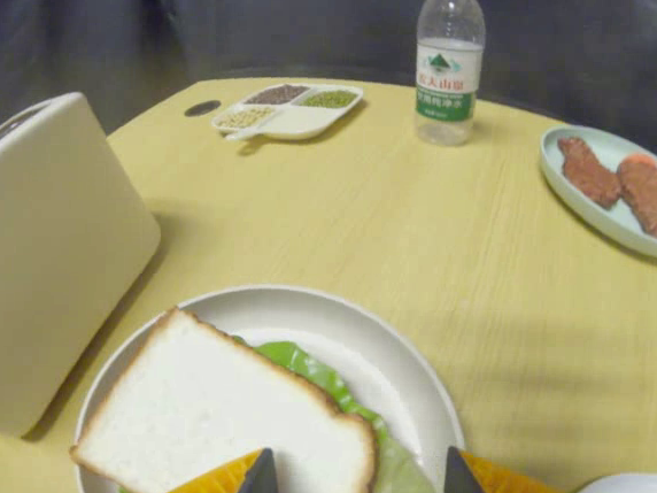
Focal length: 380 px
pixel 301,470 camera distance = 0.141 m
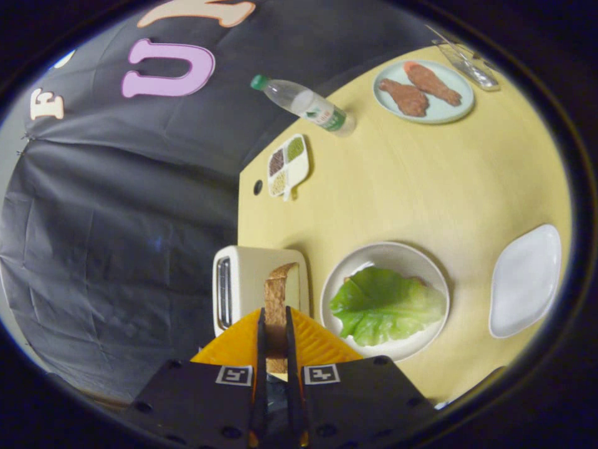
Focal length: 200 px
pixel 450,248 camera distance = 0.212 m
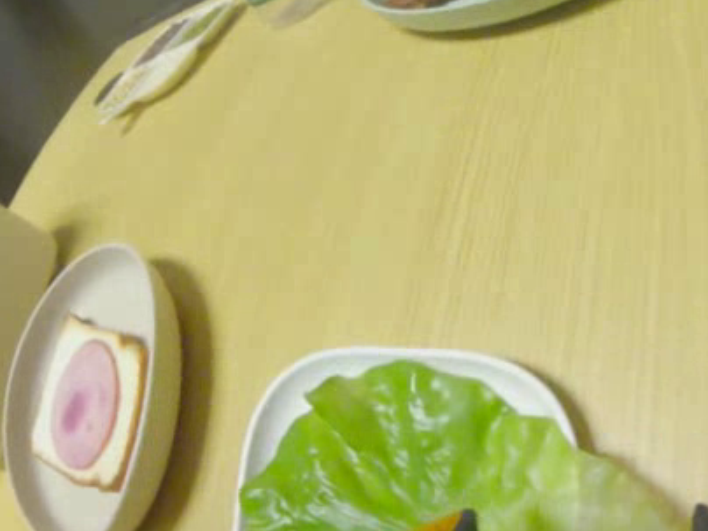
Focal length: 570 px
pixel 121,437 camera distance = 0.279 m
